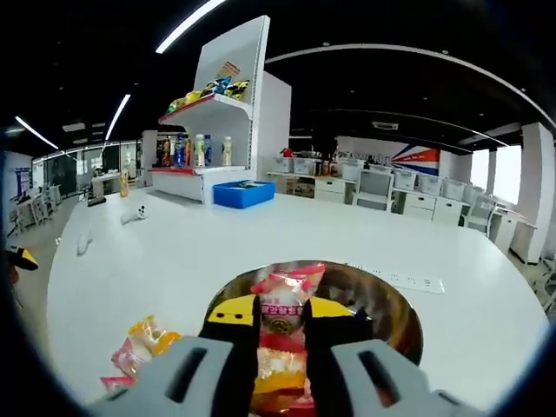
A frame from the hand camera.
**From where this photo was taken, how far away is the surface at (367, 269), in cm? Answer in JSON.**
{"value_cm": 36.1}

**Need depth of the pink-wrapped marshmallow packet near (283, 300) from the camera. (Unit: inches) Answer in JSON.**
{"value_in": 4.1}

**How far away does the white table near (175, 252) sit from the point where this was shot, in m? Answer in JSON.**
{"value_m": 0.381}

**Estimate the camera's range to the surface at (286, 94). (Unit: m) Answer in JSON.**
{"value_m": 3.069}

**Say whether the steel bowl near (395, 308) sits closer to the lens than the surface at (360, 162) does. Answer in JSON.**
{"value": true}

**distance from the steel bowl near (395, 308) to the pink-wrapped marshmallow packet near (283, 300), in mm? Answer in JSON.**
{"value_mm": 135}

